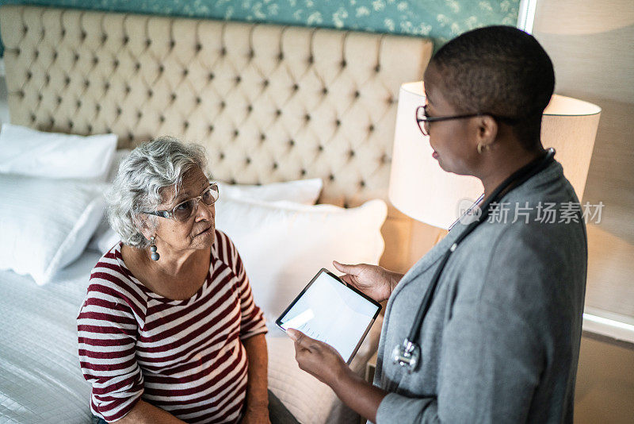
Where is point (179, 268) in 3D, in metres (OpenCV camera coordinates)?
(-0.37, 0.15, 1.35)

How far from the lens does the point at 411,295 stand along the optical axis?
870mm

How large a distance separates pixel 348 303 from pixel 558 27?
121 centimetres

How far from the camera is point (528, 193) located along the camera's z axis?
78 centimetres

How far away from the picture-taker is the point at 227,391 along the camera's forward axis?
1379mm

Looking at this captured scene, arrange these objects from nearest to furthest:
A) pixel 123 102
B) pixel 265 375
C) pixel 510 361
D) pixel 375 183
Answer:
pixel 510 361, pixel 265 375, pixel 375 183, pixel 123 102

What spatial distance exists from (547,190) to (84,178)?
88.7 inches

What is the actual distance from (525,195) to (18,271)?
2.03 meters

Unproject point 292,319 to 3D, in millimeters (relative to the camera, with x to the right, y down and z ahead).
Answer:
(-62, 268, 1244)

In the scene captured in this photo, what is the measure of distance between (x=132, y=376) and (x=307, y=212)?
954mm

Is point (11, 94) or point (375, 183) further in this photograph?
point (11, 94)

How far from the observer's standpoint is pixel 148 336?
1.24 meters

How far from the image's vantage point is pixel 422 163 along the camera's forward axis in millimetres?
1558

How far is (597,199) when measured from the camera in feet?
5.80

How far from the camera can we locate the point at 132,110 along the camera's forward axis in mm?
2555

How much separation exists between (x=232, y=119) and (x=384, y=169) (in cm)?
76

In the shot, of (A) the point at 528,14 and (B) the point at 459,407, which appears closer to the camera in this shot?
(B) the point at 459,407

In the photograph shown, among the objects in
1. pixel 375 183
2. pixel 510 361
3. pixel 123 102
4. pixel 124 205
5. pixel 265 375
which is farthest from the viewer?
pixel 123 102

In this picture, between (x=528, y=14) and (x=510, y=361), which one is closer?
(x=510, y=361)

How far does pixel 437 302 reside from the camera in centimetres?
80

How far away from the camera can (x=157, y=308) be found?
1267 mm

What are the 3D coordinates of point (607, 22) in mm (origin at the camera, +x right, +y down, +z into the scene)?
(938, -610, 1608)

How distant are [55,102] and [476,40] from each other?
8.68ft
